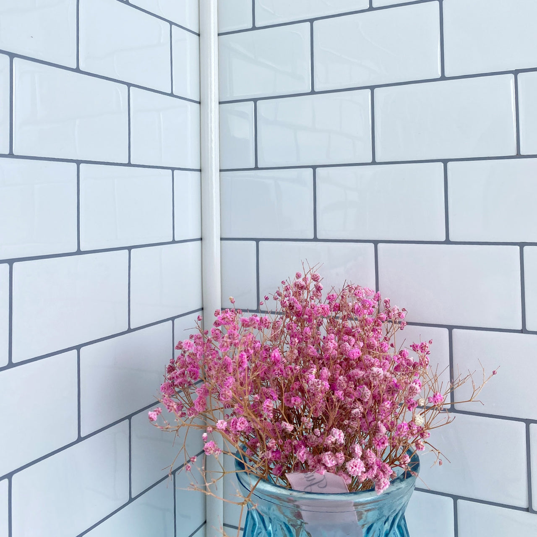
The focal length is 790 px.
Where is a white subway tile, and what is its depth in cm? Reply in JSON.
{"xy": [446, 120], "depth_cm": 65.7}
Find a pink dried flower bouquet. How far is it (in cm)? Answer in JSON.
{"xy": [308, 387], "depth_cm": 54.5}
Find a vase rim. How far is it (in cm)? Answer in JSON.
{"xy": [354, 498], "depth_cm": 54.6}
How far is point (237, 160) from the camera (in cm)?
74.3
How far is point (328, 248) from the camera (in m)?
0.708
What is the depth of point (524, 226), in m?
0.636
